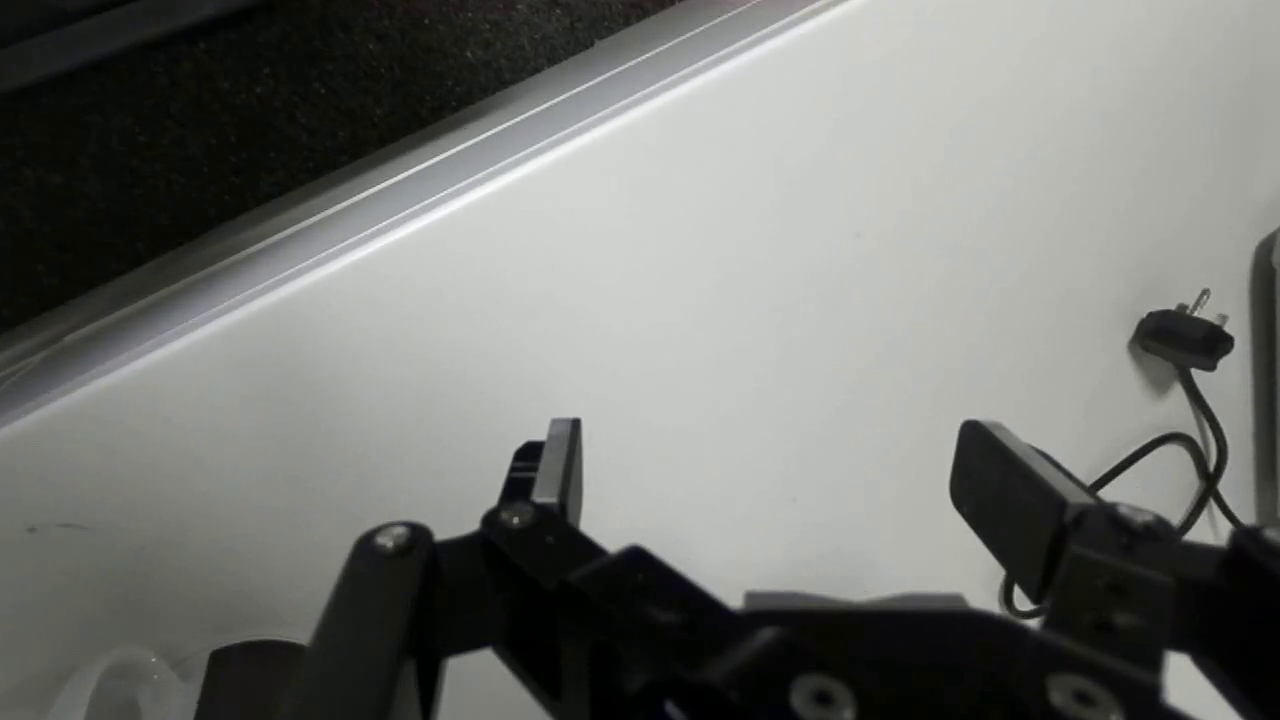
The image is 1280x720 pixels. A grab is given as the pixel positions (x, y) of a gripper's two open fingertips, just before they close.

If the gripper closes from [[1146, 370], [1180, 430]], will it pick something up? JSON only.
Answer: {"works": false, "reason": "misses"}

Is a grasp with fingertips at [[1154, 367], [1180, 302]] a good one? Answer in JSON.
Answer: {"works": true}

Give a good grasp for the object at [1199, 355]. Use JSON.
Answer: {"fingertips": [[1150, 372], [1184, 297]]}

